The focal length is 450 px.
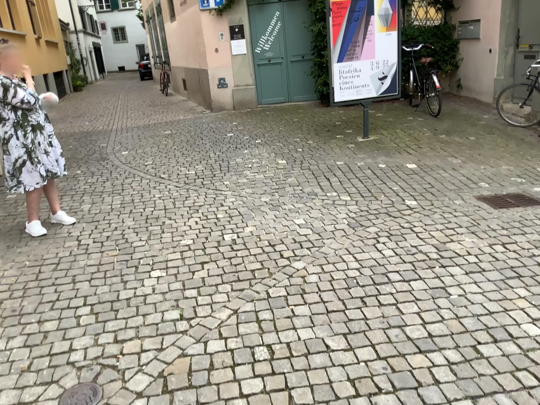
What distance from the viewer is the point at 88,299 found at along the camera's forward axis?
2.82m

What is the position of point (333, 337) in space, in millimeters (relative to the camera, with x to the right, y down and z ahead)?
(358, 710, 2355)

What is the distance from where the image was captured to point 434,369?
6.89 feet

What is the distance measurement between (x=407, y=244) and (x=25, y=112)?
318 cm

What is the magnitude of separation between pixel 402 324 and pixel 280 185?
2.67 metres

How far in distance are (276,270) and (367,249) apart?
2.39 feet

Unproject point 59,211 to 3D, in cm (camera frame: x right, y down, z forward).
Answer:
(-189, 8, 409)

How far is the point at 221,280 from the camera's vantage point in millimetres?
2986

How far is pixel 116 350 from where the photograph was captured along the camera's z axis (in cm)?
233

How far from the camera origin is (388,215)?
3.94 m

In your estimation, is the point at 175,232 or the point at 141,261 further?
the point at 175,232

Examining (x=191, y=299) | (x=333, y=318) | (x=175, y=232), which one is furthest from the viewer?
(x=175, y=232)

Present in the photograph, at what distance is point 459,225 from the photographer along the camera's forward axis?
3.65 m

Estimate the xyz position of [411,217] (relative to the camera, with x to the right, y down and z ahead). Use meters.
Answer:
(1.27, 0.13, 3.87)

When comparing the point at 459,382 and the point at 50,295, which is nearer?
the point at 459,382

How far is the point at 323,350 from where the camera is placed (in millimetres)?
2262

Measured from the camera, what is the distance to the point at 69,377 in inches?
84.9

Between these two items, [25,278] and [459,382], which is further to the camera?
[25,278]

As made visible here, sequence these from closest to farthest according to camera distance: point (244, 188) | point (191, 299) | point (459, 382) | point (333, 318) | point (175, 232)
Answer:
1. point (459, 382)
2. point (333, 318)
3. point (191, 299)
4. point (175, 232)
5. point (244, 188)

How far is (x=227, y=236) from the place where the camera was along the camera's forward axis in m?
3.66

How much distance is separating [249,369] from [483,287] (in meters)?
1.57

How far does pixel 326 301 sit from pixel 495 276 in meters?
1.13

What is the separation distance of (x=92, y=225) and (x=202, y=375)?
7.71 ft
